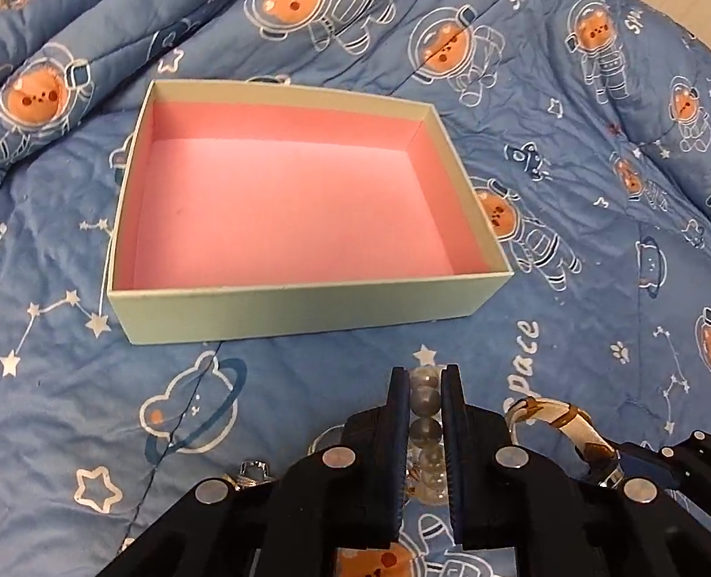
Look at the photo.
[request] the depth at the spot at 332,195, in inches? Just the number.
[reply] 10.6
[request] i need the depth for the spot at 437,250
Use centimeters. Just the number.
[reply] 27.4
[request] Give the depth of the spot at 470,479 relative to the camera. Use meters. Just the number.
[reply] 0.073
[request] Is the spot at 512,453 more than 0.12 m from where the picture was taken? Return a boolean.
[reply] false
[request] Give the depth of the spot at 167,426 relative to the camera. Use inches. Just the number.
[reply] 6.6
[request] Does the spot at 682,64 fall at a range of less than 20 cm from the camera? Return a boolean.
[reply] false
